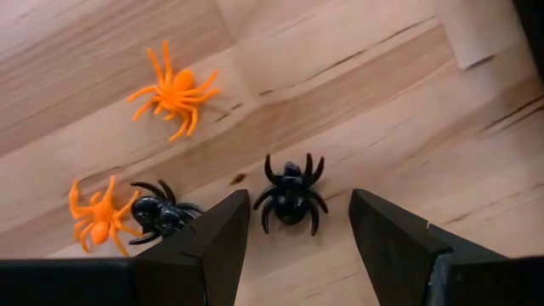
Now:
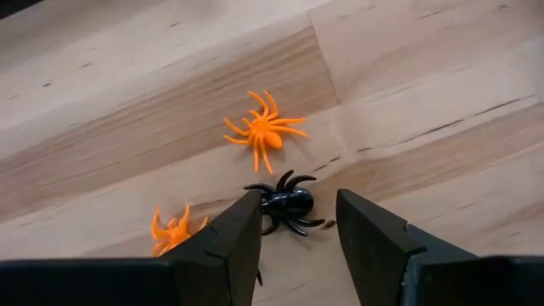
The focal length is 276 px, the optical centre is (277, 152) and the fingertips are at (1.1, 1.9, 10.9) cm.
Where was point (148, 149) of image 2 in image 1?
[22, 117]
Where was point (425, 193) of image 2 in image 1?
[334, 133]
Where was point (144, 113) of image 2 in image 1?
[6, 76]
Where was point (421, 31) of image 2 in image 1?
out of view
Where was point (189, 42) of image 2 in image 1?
out of view
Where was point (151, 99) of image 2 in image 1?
[11, 58]
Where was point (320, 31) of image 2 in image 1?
out of view
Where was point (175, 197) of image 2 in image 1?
[65, 170]
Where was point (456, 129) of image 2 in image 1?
[361, 61]
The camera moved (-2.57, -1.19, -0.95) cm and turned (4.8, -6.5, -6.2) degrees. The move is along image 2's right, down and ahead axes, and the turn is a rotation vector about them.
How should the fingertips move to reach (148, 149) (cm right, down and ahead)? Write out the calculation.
Match in image 1: (22, 117)
Lens distortion: small
With the camera's turn undone = (22, 117) rotated by (-4.8, 6.5, 6.2) degrees = (80, 119)
Disparity in x = 80 - 148 = -68 px
Pixels from centre = 80 - 277 = -197 px
Depth = (focal length * move right - pixels from centre * move ahead) / disparity = (276 * (-2.57) - (-197) * (-0.95)) / (-68) = (-709.32 - 187.15) / (-68) = -896.47 / (-68) = 13.2 cm
Right of the camera = (x - centre x) * depth / focal length = (148 - 277) * 13.2 / 276 = -6.2 cm
Down from the camera = (y - centre y) * depth / focal length = (149 - 152) * 13.2 / 276 = -0.1 cm
From the fingertips = (right, down, depth) - fingertips = (-6.2, -0.1, 13.2) - (1.1, 1.9, 10.9) = (-7.3, -2.0, 2.3) cm
Between the fingers? no
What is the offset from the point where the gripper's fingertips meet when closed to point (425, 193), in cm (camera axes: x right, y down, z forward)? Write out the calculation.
Match in image 1: (334, 133)
Lens distortion: small
With the camera's turn undone = (334, 133) rotated by (-4.8, 6.5, 6.2) degrees = (368, 164)
Disparity in x = 368 - 425 = -57 px
Pixels from centre = 368 - 277 = 91 px
Depth = (focal length * move right - pixels from centre * move ahead) / disparity = (276 * (-2.57) - 91 * (-0.95)) / (-57) = (-709.32 - (-86.45)) / (-57) = -622.87 / (-57) = 10.9 cm
Right of the camera = (x - centre x) * depth / focal length = (425 - 277) * 10.9 / 276 = 5.8 cm
Down from the camera = (y - centre y) * depth / focal length = (193 - 152) * 10.9 / 276 = 1.6 cm
From the fingertips = (right, down, depth) - fingertips = (5.8, 1.6, 10.9) - (1.1, 1.9, 10.9) = (4.7, -0.3, 0.0) cm
Between the fingers? maybe
